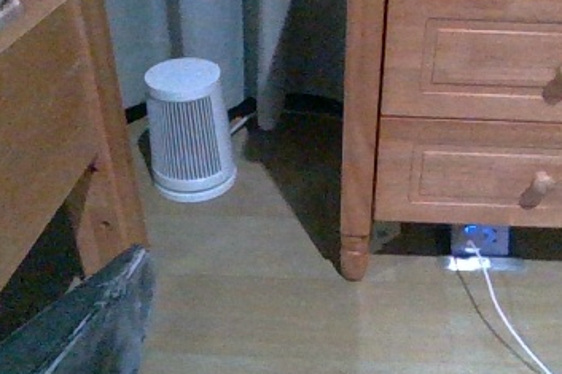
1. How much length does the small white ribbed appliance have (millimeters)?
212 mm
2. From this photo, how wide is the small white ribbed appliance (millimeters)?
109 mm
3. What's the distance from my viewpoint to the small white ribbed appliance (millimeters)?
896 mm
